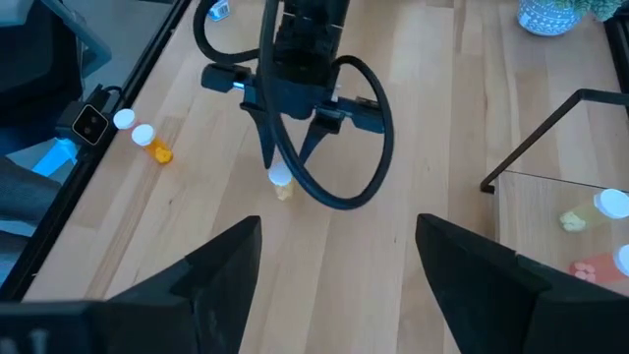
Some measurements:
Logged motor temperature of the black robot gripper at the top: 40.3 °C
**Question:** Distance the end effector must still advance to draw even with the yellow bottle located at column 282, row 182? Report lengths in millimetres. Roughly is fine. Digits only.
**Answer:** 239

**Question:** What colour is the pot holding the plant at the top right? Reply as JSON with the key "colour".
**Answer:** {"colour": "light blue and white"}

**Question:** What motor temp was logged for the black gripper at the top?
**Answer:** 40.3 °C

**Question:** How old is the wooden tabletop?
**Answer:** Can't tell from the photo.

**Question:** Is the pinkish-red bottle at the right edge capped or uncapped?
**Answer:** It's capped.

